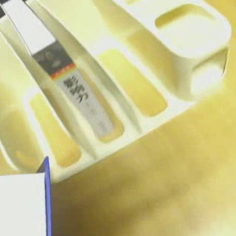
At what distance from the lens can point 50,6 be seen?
363 millimetres

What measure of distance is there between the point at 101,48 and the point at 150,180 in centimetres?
30.2

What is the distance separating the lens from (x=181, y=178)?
0.40 metres

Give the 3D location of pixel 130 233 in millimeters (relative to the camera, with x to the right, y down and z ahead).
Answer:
(34, 204, 371)

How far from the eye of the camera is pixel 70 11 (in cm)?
39.1

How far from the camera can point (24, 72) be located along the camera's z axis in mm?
501

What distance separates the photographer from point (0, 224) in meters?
0.11

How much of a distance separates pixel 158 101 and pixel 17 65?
0.929 ft

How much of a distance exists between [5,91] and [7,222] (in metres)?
0.41

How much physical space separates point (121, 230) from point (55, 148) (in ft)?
0.71

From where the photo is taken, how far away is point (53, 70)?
240 millimetres

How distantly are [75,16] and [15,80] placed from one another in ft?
0.68

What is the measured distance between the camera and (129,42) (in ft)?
1.57

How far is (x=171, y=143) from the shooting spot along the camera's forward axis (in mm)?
425

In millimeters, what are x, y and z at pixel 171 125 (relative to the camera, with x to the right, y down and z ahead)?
(96, 11, 438)

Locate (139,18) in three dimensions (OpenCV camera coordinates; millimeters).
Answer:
(43, -153, 328)

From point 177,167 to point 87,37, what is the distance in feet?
1.00

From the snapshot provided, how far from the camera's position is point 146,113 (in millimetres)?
457
